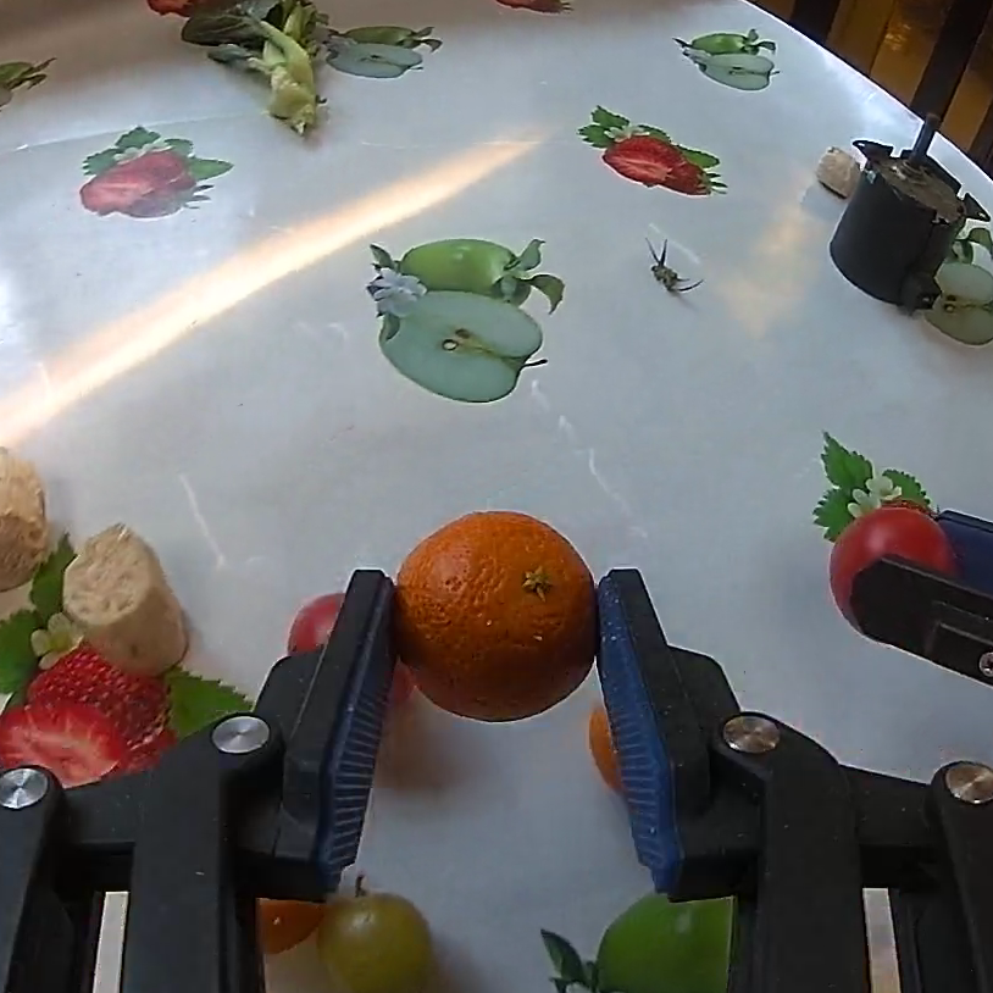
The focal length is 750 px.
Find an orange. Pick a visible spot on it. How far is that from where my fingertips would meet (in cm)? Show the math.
Where the fingertips would meet: at (491, 594), depth ≈ 13.1 cm
Orange: at (493, 597), depth ≈ 11.1 cm
Ahead = object depth - fingertip depth = 11.1 - 13.1 = -2.0 cm
Right of the fingertips ≈ 0.0 cm
Down from the fingertips ≈ -0.5 cm
Straight-line distance = √(ahead² + right² + down²) = √((-2.0)² + 0.0² + (-0.5)²) = 2.1 cm
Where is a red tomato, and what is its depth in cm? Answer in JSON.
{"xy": [893, 531], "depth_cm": 15.0}
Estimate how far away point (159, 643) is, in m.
0.17
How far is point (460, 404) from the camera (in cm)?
25.6
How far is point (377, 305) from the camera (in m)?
0.28
